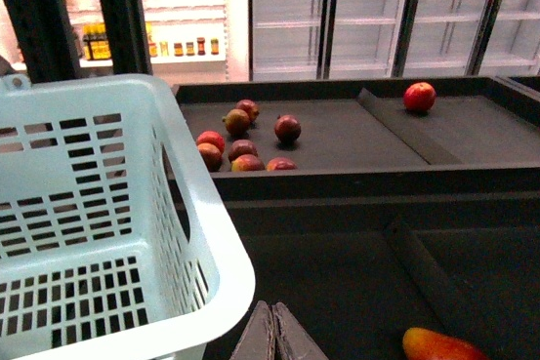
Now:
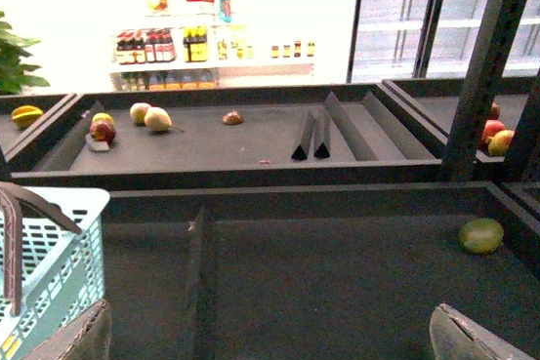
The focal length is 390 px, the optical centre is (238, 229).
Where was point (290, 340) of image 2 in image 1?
hidden
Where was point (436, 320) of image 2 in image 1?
on the gripper
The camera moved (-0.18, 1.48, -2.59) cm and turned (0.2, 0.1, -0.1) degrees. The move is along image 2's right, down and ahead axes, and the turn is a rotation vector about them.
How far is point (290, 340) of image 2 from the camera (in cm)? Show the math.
Match in image 1: hidden, so can't triangulate
Depth by eye ≈ 59.2 cm
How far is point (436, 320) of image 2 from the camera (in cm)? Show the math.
Match in image 1: it moves with the camera, so can't triangulate
Depth by eye ≈ 9.8 cm
